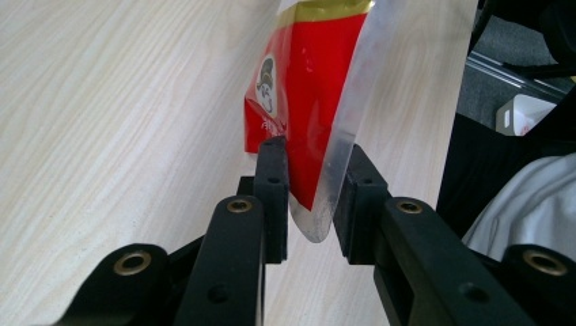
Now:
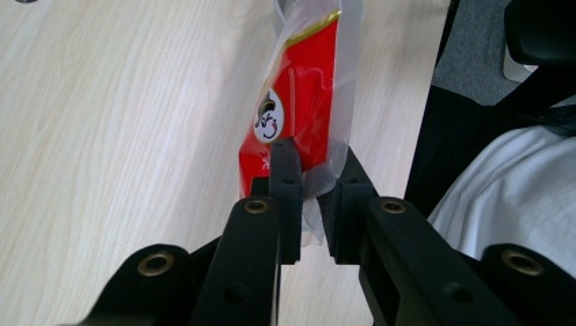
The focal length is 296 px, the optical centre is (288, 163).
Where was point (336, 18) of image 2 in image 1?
moved
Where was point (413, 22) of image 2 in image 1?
[439, 25]
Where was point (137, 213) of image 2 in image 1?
[80, 179]
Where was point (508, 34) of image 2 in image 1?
[548, 36]
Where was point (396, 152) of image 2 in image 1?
[426, 150]
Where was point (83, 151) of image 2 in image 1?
[28, 91]
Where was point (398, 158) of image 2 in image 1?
[429, 156]
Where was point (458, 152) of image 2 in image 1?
[486, 175]
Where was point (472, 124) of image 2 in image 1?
[498, 147]
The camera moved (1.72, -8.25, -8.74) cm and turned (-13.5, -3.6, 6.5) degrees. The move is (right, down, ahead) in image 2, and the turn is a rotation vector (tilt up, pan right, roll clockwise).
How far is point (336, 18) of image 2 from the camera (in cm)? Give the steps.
In image 1: it moved, so can't triangulate
Depth: about 9.9 cm
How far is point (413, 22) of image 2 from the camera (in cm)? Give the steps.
In image 1: (439, 25)
Lens distortion: small
Corrected for the turn = (439, 25) rotated by (13.5, 3.6, -6.5) degrees = (467, -103)
Parallax in y = -103 - 22 = -125 px
Pixels from centre = -103 - 163 = -266 px
Depth = (focal length * move down - pixels from centre * move ahead) / parallax = (296 * (-8.25) - (-266) * (-8.74)) / (-125) = (-2442 - 2324.84) / (-125) = -4766.84 / (-125) = 38.1 cm
